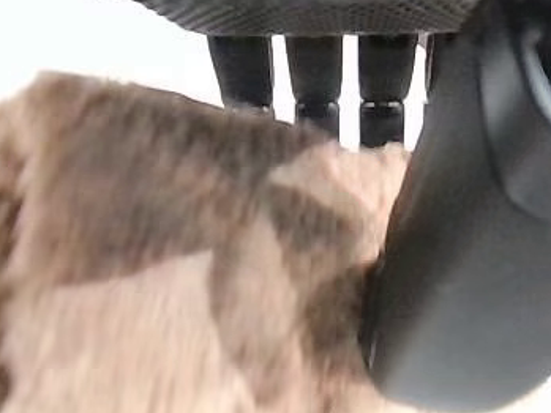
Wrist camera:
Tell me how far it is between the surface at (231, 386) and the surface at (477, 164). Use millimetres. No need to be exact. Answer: approx. 84 millimeters
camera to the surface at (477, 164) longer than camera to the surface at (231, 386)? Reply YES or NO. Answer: NO
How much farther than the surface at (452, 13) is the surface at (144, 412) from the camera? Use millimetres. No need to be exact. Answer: approx. 37 millimeters
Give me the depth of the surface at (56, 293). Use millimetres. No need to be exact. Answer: approx. 119 millimeters
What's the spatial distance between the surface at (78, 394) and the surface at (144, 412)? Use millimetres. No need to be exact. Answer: approx. 14 millimeters
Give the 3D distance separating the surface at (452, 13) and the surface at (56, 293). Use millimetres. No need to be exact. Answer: approx. 104 millimeters
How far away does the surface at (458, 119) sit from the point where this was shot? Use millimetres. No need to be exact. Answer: approx. 64 millimeters
